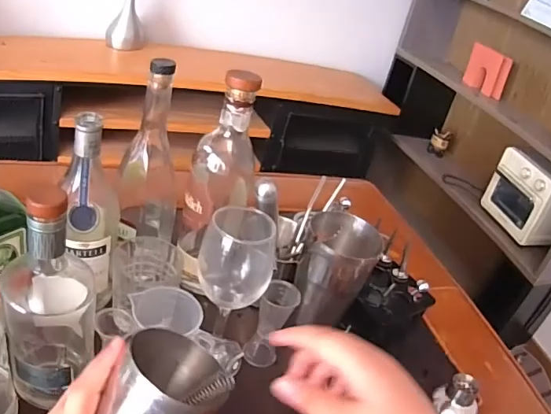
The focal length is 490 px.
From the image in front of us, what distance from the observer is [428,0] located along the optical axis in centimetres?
197.6

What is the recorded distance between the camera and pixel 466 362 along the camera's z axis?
25.96 inches

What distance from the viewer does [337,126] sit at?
6.149ft

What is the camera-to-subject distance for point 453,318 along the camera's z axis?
0.743 m

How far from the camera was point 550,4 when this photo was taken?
1580mm

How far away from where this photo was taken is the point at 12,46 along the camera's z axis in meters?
1.372

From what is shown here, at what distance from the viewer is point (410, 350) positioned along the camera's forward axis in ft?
2.181

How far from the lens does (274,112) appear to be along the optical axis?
1.727 m

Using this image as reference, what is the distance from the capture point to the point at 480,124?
6.814 feet
